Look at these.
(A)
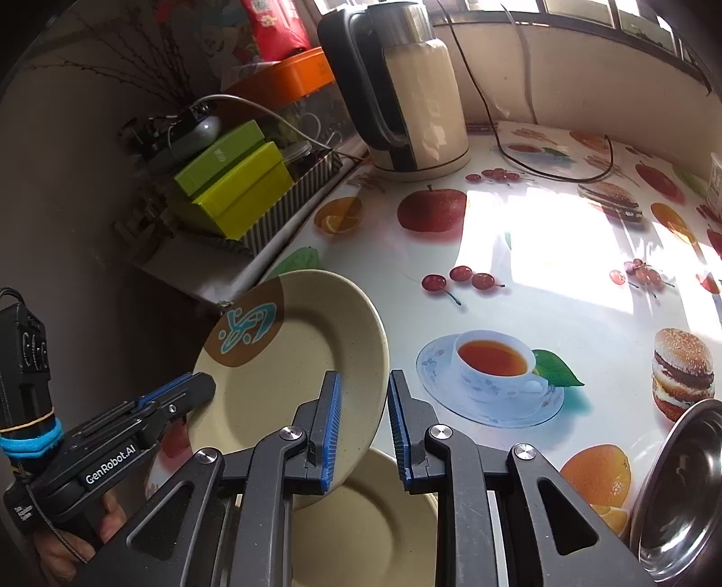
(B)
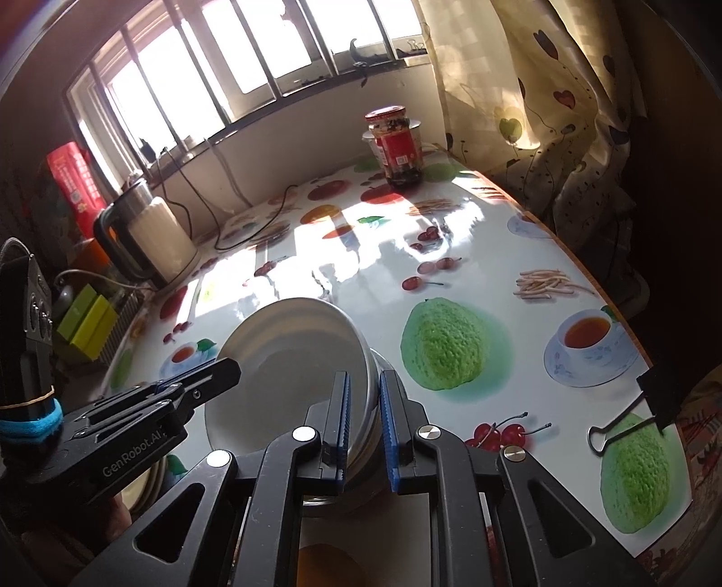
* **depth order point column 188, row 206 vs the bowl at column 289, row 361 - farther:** Point column 188, row 206.
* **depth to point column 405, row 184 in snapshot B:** 42.1 cm.
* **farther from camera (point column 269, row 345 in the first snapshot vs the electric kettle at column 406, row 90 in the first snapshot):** The electric kettle at column 406, row 90 in the first snapshot.
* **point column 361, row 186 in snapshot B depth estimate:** 49.0 cm.
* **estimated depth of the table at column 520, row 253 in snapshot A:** 21.4 cm.
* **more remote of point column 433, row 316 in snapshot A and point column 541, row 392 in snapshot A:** Point column 433, row 316 in snapshot A.
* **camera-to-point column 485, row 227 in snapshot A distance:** 24.3 cm.
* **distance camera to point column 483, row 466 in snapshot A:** 6.7 cm.
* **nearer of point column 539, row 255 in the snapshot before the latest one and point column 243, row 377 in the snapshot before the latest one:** Point column 243, row 377 in the snapshot before the latest one.
